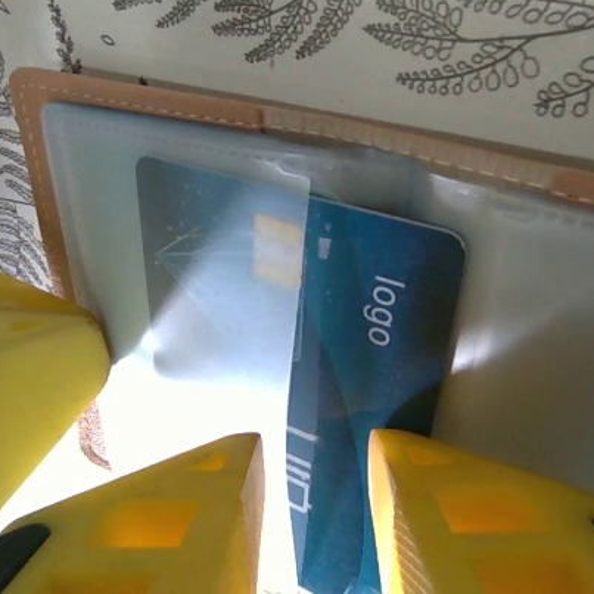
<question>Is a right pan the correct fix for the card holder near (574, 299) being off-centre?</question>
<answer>Yes</answer>
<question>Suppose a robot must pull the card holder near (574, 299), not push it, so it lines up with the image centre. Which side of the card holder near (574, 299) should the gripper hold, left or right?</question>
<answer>Left</answer>
